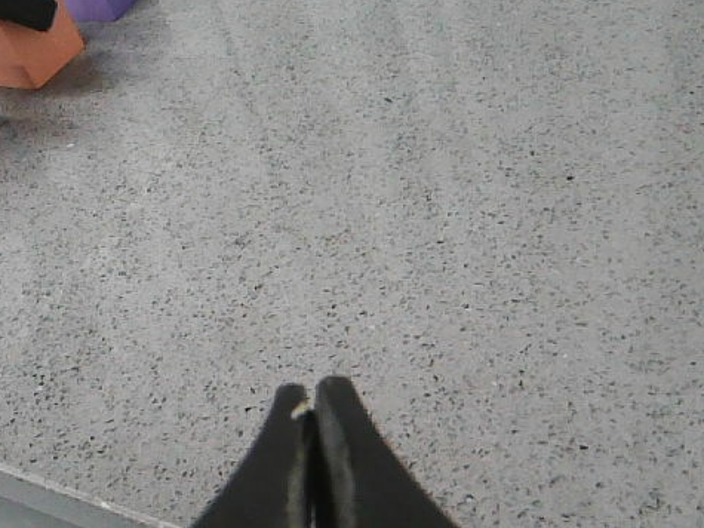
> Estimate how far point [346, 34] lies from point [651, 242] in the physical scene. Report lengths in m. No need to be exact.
0.27
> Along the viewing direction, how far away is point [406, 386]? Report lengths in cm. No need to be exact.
30
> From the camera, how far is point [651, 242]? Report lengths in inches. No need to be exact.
13
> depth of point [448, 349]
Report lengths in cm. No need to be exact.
31
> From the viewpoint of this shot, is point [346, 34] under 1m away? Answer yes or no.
yes
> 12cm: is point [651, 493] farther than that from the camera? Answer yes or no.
yes
